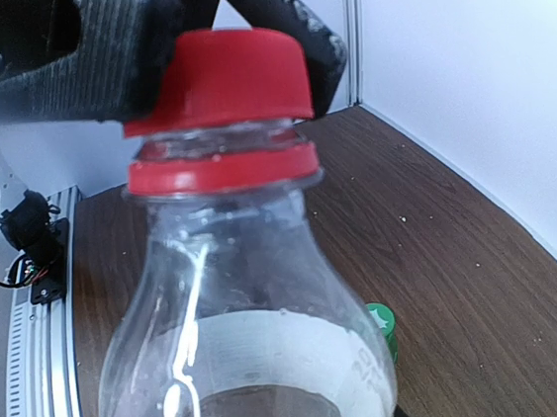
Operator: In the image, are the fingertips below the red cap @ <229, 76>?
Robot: Yes.
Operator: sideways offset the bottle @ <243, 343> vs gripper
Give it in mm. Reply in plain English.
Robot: To be in line with the bottle @ <243, 343>, the fingertips should slide 3 millimetres to the left.
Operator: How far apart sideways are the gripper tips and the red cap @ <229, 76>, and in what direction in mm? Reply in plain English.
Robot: The arm's lateral step to align the jaws with the red cap @ <229, 76> is 6 millimetres to the left.
